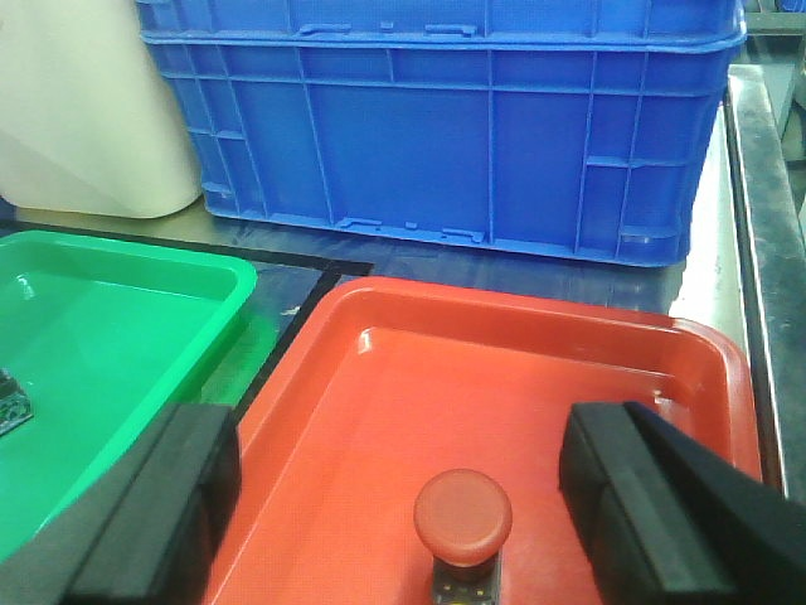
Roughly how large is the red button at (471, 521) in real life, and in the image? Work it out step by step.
Actual size ≈ 3.7 cm
Edges: (419, 493), (504, 540)
Apparent size = √((504 − 419)² + (540 − 493)²) = 97 px
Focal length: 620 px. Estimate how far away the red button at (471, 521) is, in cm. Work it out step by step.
Distance = focal length × actual size / apparent size = 620 × 3.7 / 97 = 23.6 cm
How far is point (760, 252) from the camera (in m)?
0.430
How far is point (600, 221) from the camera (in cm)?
44.7
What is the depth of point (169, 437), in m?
0.097
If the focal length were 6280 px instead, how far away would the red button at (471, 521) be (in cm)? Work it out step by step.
Distance = focal length × actual size / apparent size = 6280 × 3.7 / 97 = 239.5 cm
